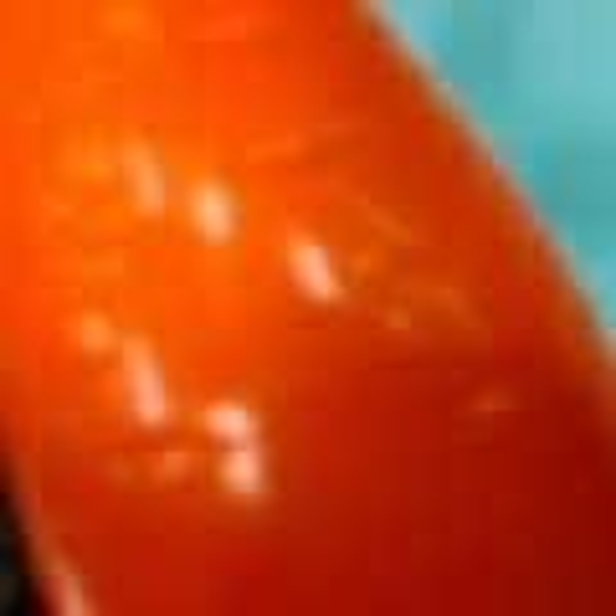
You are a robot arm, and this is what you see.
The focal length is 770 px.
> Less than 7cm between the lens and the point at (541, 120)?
no
